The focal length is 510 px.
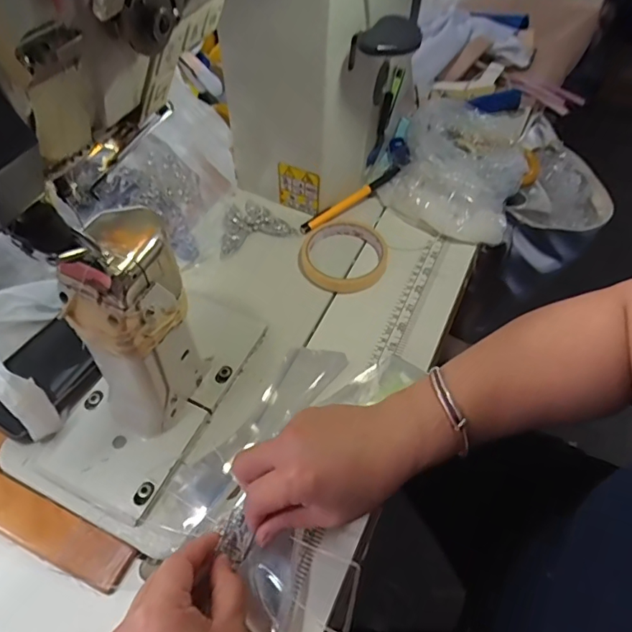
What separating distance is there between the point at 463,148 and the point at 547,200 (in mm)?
117

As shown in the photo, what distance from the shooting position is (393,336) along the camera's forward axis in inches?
18.57

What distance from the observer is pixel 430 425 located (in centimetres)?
32.2

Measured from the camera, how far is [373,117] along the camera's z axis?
0.547 meters

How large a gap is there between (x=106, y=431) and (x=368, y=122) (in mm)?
399

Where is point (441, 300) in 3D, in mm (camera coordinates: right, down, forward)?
(125, -15, 501)

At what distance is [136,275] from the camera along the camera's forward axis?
30.3cm

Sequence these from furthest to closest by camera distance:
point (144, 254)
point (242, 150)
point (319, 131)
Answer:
1. point (242, 150)
2. point (319, 131)
3. point (144, 254)

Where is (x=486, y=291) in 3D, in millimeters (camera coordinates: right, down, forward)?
(224, -33, 661)

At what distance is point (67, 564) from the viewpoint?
369 mm

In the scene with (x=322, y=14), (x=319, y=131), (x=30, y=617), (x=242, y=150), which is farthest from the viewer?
(x=242, y=150)

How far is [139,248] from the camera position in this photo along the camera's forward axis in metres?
0.308

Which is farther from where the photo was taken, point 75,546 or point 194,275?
point 194,275

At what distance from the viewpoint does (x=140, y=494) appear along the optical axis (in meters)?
0.386

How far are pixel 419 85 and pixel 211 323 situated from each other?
494mm

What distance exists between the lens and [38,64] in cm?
18.2

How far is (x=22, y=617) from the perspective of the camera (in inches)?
14.07

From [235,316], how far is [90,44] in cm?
30.6

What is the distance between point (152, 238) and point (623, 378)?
317mm

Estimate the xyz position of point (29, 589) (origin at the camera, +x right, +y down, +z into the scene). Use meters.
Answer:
(-0.205, 0.195, 0.367)

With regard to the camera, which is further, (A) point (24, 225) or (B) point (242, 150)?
(B) point (242, 150)

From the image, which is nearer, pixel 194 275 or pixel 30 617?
pixel 30 617

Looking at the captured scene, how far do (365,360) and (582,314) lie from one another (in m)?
0.181
